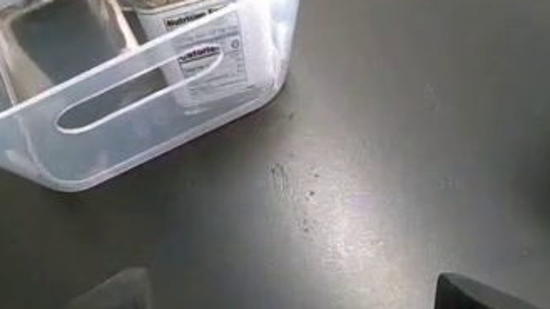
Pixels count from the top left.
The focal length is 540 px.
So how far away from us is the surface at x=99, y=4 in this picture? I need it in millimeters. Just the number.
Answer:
264
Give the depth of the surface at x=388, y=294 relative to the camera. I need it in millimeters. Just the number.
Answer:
208
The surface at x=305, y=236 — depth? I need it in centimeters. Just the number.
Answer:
21.8
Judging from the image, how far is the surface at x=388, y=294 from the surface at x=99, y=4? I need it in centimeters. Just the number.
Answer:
19.0
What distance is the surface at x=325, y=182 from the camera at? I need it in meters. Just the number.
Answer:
0.226
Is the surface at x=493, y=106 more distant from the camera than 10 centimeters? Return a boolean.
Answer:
True
